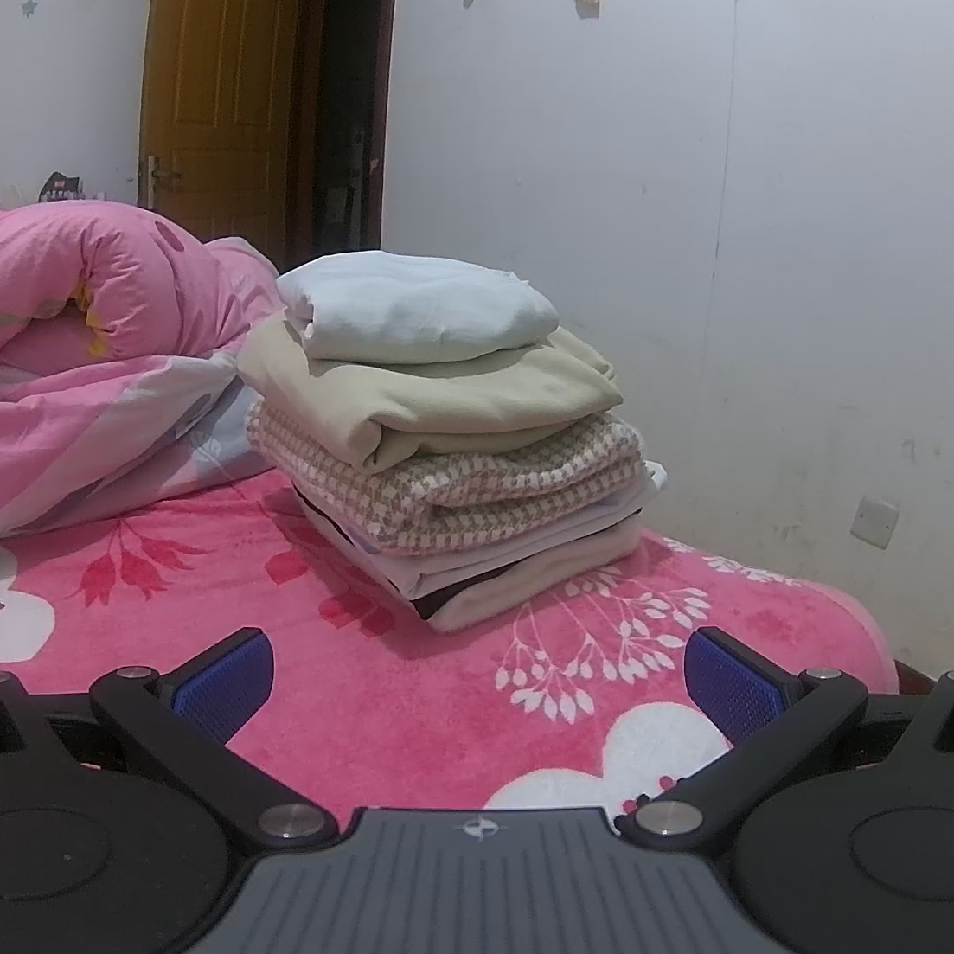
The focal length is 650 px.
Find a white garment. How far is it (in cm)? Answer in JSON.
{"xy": [374, 306], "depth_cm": 41.0}
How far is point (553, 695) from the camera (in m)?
0.403
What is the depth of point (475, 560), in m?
0.448
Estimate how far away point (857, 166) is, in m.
0.897
